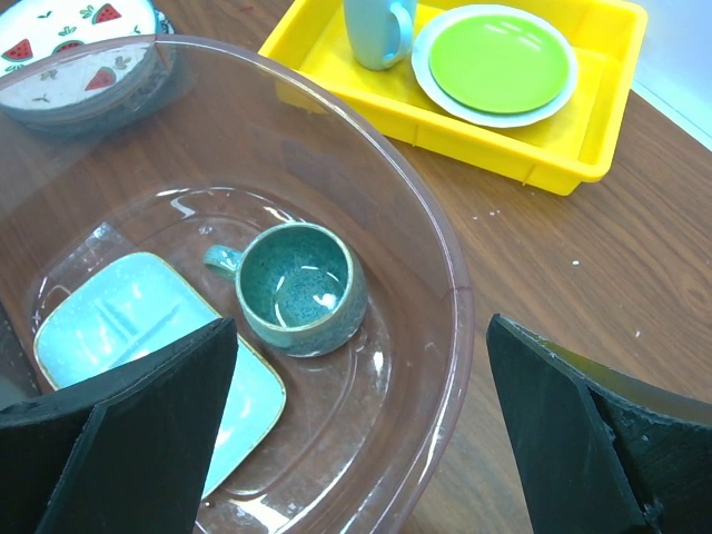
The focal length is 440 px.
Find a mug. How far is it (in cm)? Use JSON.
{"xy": [297, 277], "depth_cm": 40.2}
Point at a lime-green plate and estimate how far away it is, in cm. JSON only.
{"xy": [497, 63], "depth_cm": 48.4}
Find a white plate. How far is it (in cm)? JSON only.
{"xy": [443, 21], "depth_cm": 50.3}
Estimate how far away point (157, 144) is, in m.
0.414
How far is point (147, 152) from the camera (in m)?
0.419
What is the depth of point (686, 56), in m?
0.482
